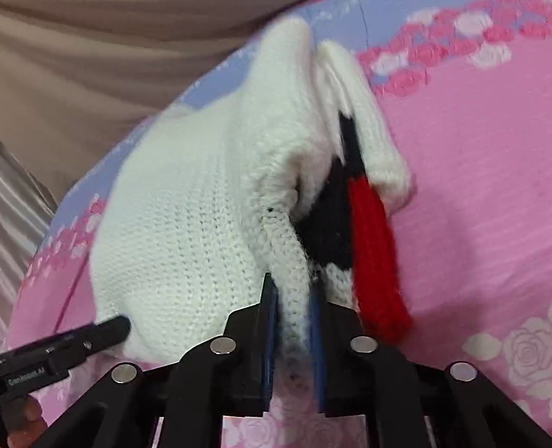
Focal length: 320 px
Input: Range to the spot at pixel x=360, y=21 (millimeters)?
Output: 302 millimeters
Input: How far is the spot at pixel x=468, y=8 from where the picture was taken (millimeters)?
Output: 206 millimeters
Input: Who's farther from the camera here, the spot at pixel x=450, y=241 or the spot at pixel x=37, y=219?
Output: the spot at pixel x=37, y=219
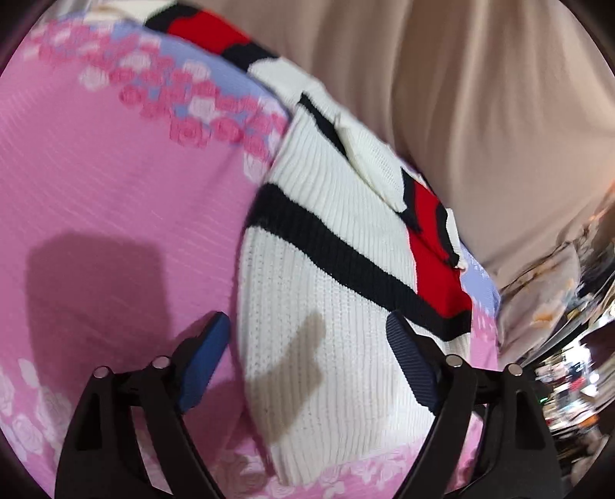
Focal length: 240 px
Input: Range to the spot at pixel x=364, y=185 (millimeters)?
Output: 292 millimeters
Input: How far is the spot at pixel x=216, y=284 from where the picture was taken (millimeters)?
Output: 126 millimeters
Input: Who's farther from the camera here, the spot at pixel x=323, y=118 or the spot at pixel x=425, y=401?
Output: the spot at pixel x=323, y=118
